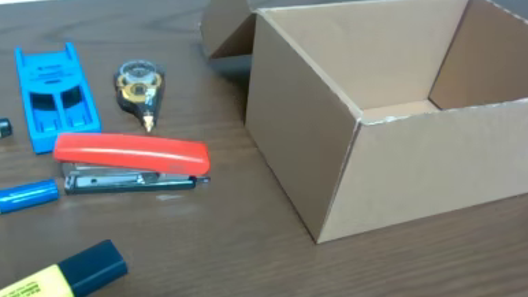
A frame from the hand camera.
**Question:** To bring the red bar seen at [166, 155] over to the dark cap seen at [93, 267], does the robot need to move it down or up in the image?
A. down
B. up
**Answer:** A

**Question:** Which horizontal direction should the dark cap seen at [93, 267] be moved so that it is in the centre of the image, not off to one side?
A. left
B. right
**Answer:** B

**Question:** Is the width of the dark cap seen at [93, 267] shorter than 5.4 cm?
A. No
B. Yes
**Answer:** B

